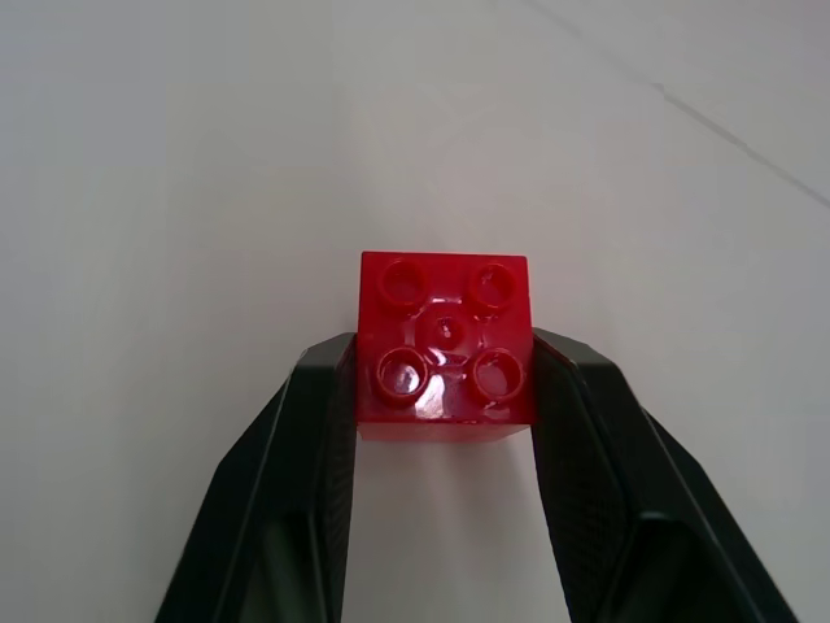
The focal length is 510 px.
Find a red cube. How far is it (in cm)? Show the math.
Pixel: (444, 345)
Endpoints: (357, 345), (532, 345)
Size in pixels = 532 - 357 = 175 px
Real size ≈ 3.1 cm
Depth = focal length · real size / size in pixels = 510 · 3.1 / 175 = 9.0 cm
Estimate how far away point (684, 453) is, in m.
0.062
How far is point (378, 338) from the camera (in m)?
0.090
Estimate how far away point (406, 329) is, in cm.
9.0
